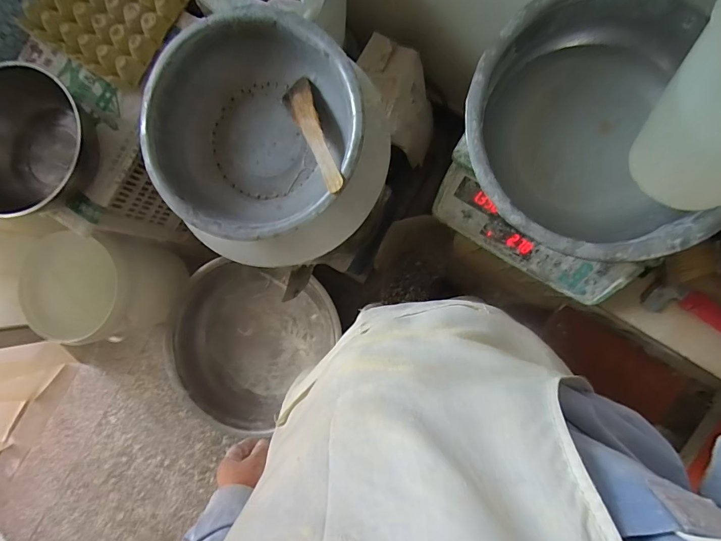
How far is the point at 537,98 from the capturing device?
1.830 feet

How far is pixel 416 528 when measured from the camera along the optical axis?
0.157 metres

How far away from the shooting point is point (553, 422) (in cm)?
19.3

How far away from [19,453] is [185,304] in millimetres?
945

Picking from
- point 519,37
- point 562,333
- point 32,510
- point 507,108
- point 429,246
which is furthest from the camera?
point 32,510

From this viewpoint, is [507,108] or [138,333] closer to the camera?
[507,108]

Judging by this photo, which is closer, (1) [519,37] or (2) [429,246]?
(1) [519,37]

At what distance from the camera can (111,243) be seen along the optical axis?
1.020 metres

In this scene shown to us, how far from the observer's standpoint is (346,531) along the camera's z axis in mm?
170

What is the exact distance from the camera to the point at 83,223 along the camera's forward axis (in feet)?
2.673

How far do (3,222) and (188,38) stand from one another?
3.777 ft

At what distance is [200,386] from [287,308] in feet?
1.263

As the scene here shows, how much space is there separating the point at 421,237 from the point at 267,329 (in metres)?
0.624

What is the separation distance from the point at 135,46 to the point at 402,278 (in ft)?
3.058

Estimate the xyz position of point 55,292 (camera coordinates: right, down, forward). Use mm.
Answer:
(-962, 71, 1220)

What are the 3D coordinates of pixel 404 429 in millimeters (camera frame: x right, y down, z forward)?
(24, 86, 209)

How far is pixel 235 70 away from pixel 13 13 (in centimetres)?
64.9

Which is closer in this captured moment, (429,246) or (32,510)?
(429,246)

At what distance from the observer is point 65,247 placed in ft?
3.997

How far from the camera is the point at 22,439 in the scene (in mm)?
1450

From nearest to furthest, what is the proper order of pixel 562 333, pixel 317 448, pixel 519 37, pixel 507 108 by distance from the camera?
pixel 317 448 < pixel 519 37 < pixel 507 108 < pixel 562 333

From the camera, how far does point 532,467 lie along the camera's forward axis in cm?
17.3

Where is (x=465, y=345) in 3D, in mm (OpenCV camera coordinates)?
(89, 64, 328)
